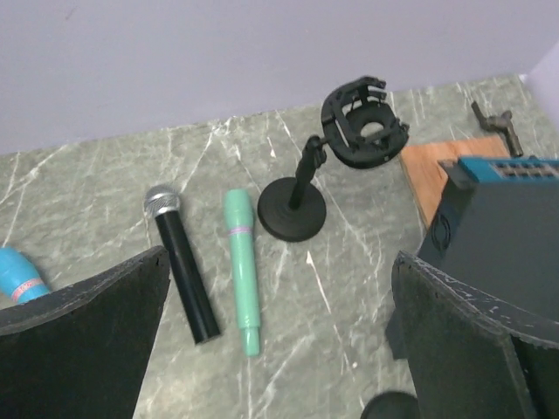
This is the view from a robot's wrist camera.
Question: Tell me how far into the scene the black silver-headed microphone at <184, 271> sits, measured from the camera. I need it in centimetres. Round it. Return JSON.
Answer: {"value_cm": 51}

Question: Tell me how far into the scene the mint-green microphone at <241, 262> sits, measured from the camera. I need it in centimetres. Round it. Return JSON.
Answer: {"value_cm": 53}

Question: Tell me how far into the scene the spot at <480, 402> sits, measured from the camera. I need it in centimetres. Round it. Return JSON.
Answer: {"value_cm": 8}

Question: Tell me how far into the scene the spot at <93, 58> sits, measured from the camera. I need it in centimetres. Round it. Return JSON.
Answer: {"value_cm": 50}

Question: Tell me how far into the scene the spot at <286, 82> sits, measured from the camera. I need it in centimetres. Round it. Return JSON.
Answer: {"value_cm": 64}

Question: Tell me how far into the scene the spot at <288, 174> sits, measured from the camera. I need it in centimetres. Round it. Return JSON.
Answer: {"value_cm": 64}

